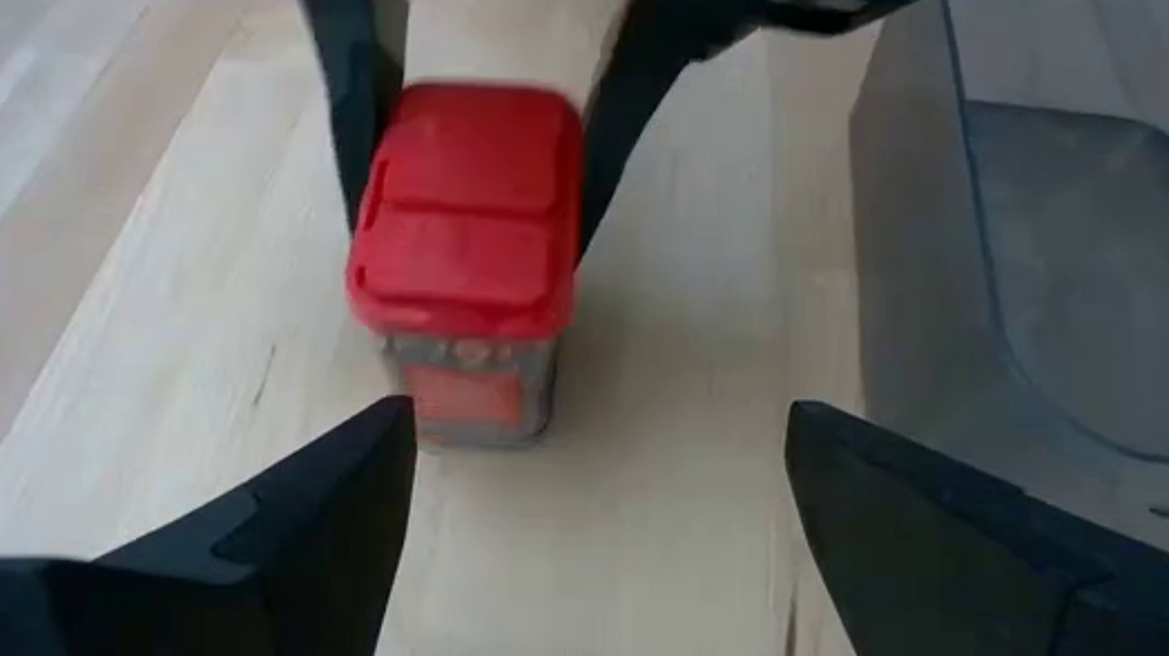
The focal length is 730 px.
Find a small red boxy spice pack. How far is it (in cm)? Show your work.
Location: (469, 219)
Edge pixels: (350, 254), (573, 275)
Apparent size = √((573 - 350)² + (275 - 254)²) = 224 px
Physical size ≈ 4.7 cm
Depth = focal length × physical size / apparent size = 730 × 4.7 / 224 = 15.3 cm
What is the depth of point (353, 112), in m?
0.165
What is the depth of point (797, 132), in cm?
28.2
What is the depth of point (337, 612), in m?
0.076
